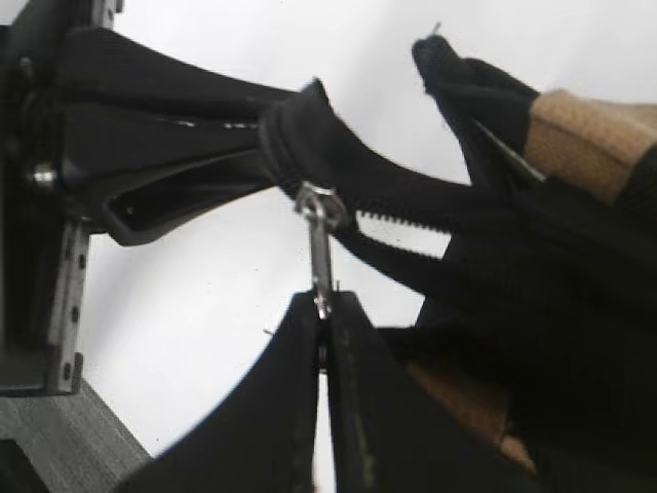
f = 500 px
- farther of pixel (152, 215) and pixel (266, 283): pixel (266, 283)
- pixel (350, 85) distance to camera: 14.4 inches
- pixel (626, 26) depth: 11.4 inches
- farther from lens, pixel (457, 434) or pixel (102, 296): pixel (102, 296)
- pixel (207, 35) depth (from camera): 17.3 inches
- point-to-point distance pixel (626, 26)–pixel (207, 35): 12.5 inches
